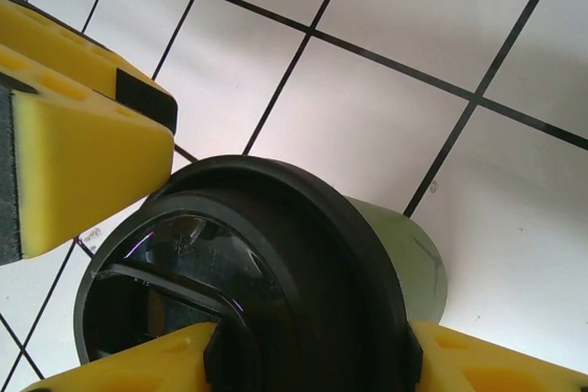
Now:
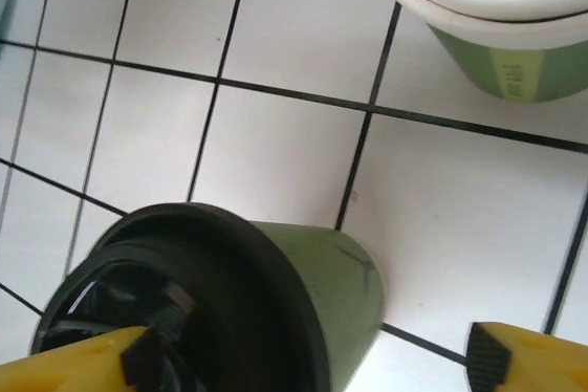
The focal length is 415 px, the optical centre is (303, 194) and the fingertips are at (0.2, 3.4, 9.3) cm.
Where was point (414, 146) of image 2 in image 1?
[515, 150]
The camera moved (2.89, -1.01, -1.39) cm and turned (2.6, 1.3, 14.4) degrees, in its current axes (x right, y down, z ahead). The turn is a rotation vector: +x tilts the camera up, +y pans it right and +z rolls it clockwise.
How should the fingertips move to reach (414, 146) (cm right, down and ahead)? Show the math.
In image 1: (515, 150)
Lens distortion: small
Without the rotation = (515, 150) rotated by (-2.6, -1.3, -14.4) degrees = (487, 120)
Parallax in x = 487 - 414 = 73 px
Pixels from centre = 487 - 303 = 184 px
Depth = (focal length * move right - pixels from centre * move ahead) / parallax = (415 * 2.89 - 184 * (-1.39)) / 73 = (1199.35 - (-255.76)) / 73 = 1455.11 / 73 = 19.9 cm
Right of the camera = (x - centre x) * depth / focal length = (414 - 303) * 19.9 / 415 = 5.3 cm
Down from the camera = (y - centre y) * depth / focal length = (146 - 194) * 19.9 / 415 = -2.3 cm
From the fingertips = (right, down, depth) - fingertips = (5.3, -2.3, 19.9) - (0.2, 3.4, 9.3) = (5.1, -5.7, 10.6) cm
Would closing now pinch that exact spot? no
